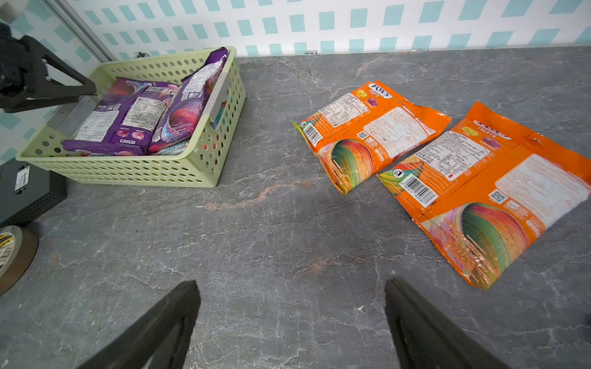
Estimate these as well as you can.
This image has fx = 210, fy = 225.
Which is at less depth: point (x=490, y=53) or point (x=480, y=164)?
point (x=480, y=164)
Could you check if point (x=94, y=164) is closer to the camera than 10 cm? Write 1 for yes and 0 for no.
0
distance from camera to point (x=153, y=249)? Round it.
approximately 28 cm
